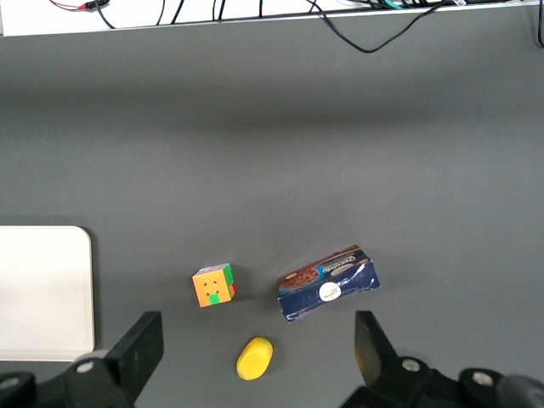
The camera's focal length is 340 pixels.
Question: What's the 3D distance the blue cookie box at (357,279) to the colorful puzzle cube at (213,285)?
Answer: About 0.233 m.

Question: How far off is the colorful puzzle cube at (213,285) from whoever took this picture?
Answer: About 0.559 m.

